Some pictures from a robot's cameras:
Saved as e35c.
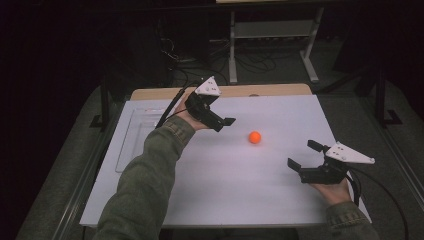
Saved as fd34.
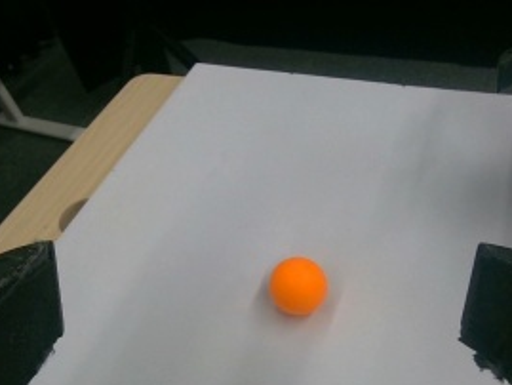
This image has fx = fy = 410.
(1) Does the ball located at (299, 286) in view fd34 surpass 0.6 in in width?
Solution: yes
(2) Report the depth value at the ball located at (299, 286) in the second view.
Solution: Its depth is about 10.8 in.
